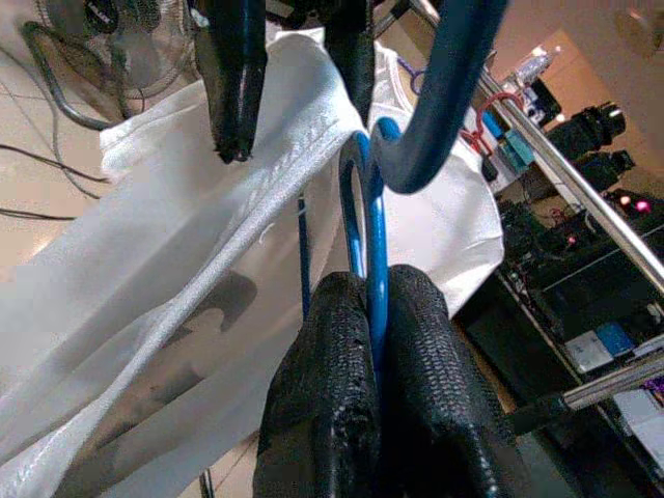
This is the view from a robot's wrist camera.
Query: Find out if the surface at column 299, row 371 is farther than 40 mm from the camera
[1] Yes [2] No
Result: [1] Yes
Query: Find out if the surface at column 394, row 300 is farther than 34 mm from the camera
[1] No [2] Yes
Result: [2] Yes
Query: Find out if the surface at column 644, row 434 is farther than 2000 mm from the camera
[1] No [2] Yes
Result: [1] No
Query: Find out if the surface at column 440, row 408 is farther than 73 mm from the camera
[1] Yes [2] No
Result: [2] No
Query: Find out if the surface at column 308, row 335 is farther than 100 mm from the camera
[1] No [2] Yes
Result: [1] No
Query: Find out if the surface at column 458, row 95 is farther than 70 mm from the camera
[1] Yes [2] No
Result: [2] No
